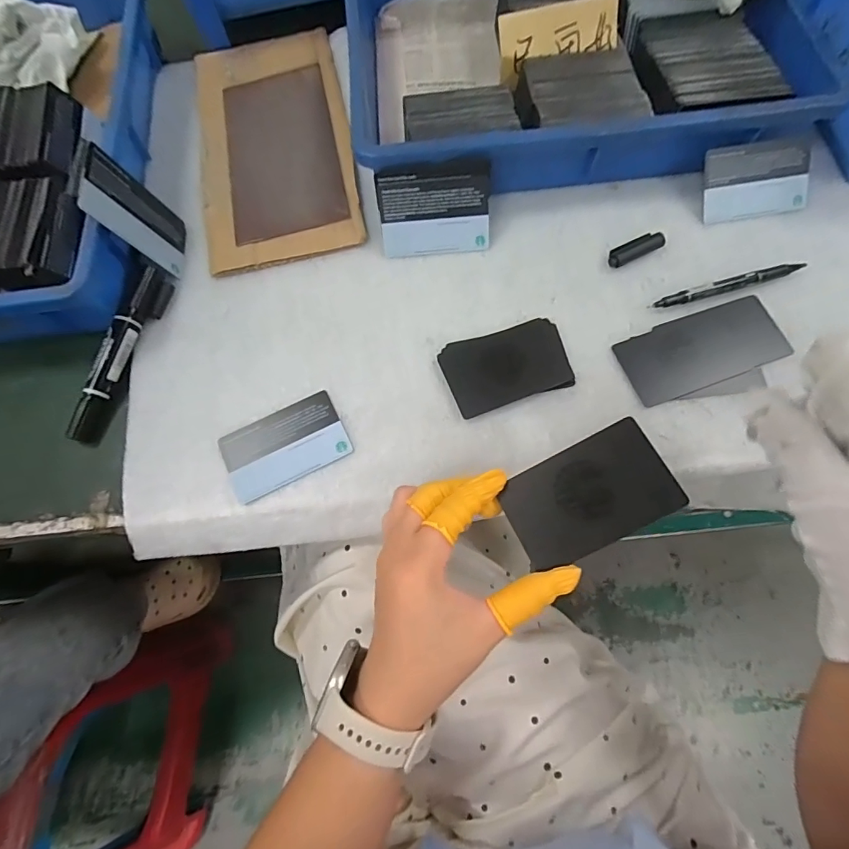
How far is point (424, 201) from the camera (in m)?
0.371
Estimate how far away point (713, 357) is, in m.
0.344
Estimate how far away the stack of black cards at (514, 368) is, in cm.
34.7
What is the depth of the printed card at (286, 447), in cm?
33.5
